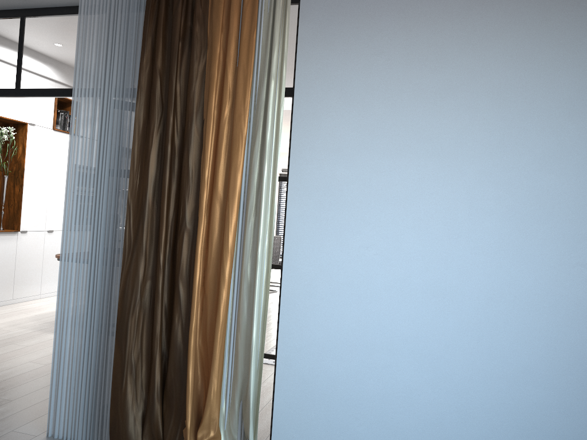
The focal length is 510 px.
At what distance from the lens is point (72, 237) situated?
3026mm

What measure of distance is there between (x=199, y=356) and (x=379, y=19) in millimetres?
2021

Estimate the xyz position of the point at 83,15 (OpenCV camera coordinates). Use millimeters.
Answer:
(-1272, -1161, 3078)

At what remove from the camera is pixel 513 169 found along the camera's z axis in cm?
244

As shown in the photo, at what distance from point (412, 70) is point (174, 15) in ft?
4.34

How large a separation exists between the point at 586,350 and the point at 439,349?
65 centimetres

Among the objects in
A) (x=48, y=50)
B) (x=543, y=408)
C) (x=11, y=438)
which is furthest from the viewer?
(x=48, y=50)

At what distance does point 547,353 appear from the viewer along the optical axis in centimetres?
237

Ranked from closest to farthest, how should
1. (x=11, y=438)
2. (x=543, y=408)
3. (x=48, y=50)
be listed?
(x=543, y=408)
(x=11, y=438)
(x=48, y=50)

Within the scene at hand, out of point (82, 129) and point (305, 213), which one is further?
point (82, 129)

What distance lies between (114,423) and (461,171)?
2211mm

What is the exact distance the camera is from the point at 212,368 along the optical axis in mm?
2619

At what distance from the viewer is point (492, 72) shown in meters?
2.48

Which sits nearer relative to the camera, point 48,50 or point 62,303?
point 62,303

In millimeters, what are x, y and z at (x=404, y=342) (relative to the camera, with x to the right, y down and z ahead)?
(558, 680, 2545)

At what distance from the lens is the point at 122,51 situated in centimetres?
300

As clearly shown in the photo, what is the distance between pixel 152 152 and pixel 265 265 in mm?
876

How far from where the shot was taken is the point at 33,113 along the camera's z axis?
6.82 meters

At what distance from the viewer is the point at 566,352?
235 cm

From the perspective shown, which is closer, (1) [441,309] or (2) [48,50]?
(1) [441,309]

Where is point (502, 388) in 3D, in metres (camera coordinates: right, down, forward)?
(0.99, 0.87, 2.42)

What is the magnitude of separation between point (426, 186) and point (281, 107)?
2.81ft

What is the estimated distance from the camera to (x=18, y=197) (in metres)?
6.68
